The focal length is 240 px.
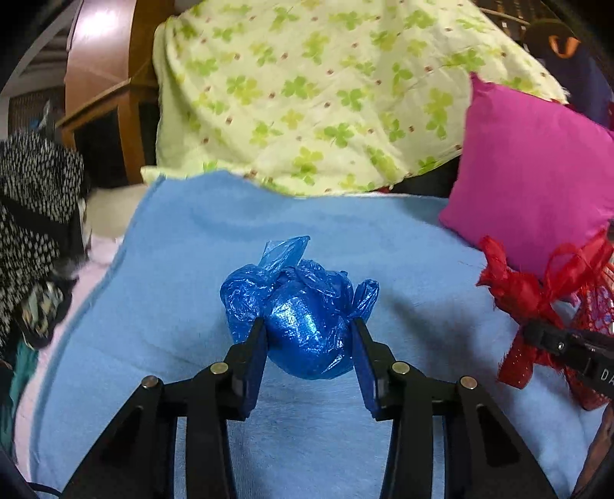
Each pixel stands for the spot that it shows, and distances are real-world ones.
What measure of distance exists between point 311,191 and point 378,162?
27.1cm

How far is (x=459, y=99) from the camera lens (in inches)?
17.31

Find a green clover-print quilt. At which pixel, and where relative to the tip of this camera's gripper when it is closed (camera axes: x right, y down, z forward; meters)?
[307, 96], offset (0.004, -0.631, 0.558)

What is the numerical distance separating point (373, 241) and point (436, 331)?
20.1 cm

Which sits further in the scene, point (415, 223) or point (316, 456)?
point (415, 223)

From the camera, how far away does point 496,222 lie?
0.328 metres

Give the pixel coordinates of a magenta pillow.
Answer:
(530, 173)

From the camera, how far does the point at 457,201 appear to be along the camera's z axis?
40.9 cm

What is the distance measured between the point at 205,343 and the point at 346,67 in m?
0.948

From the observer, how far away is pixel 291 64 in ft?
2.049

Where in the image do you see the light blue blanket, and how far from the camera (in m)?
[184, 269], 0.345 m

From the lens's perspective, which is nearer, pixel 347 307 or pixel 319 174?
pixel 347 307

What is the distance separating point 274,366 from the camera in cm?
21.7

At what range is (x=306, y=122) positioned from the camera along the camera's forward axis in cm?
71.7

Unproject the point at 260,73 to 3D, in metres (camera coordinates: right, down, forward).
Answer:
(-0.163, -0.678, 0.625)

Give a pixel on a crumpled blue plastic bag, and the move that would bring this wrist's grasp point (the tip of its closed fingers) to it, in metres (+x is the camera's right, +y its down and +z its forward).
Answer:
[303, 307], offset (-0.001, -0.013, -0.015)

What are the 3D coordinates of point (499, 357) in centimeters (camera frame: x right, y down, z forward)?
(22.9, 11.1, 19.3)

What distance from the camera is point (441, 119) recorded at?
52.1 centimetres

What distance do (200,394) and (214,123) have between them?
0.771 meters

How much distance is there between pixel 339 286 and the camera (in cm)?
13.7

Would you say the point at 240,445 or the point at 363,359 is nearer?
the point at 363,359
